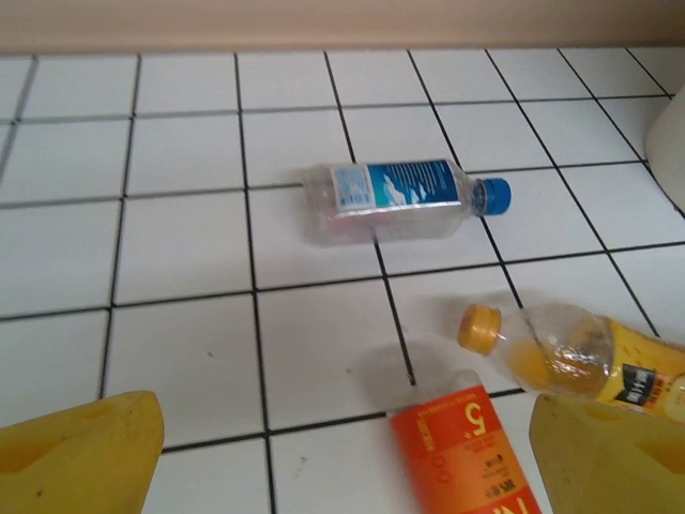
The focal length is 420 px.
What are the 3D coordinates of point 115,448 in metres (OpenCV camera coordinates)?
(-0.041, 0.034, 0.077)

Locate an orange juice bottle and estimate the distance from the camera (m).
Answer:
(578, 353), 0.251 m

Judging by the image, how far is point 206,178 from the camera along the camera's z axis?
0.365 metres

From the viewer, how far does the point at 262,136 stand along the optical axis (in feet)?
1.310

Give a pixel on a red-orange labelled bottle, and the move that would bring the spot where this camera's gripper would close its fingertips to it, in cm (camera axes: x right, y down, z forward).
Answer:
(466,450), offset (6.1, 6.0, 11.4)

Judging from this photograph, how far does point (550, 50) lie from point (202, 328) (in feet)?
1.739

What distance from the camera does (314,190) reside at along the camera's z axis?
0.318 m

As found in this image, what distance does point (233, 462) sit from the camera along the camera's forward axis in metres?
0.250

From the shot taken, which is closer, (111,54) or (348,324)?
(348,324)

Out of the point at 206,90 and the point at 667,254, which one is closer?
the point at 667,254

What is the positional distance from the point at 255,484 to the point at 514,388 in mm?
180

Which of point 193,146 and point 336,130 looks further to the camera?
point 336,130

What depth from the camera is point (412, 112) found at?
0.438m

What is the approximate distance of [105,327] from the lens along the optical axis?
0.940 ft

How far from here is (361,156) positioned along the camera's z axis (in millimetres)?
396

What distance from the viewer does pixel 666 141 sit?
0.404 meters

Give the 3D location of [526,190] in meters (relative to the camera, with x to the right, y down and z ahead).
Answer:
(0.173, -0.065, 0.393)

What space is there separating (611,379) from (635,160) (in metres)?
0.294

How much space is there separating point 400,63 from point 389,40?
0.056m
